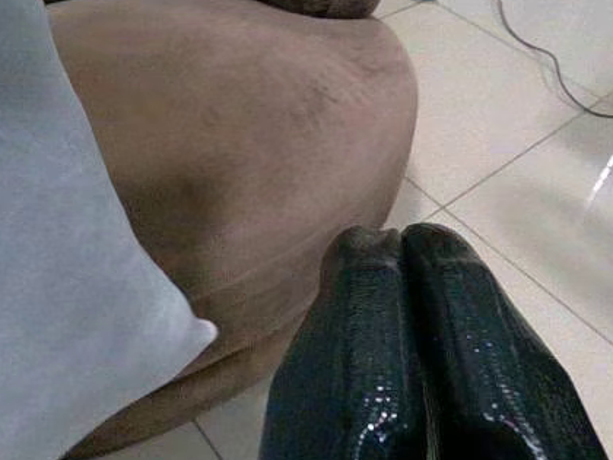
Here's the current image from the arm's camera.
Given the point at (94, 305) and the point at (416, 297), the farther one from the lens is the point at (94, 305).
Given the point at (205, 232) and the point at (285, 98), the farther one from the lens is the point at (285, 98).
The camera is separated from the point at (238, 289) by 57 centimeters.
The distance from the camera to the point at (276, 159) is 61 centimeters.
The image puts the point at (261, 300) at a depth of 61 centimeters.
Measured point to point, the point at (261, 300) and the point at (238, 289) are 5 centimeters apart.
